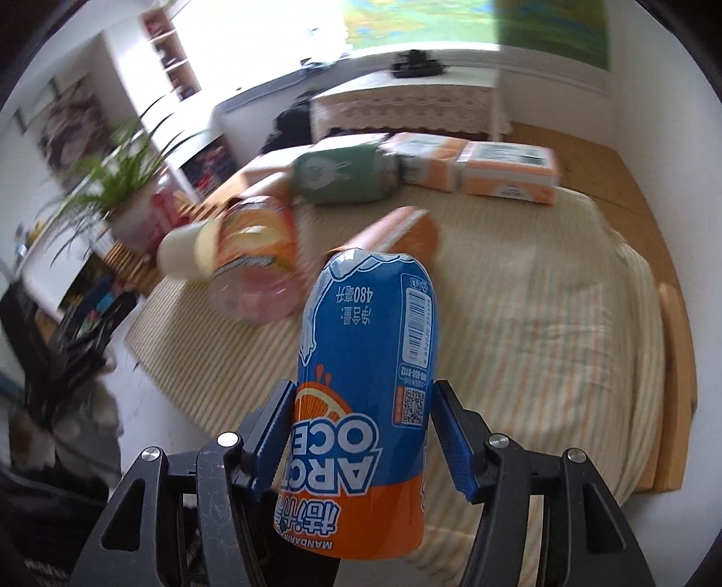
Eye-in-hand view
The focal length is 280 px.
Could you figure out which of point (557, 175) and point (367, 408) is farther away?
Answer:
Point (557, 175)
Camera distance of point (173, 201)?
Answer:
Approximately 41.6 cm
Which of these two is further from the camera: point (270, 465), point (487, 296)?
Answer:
Point (487, 296)
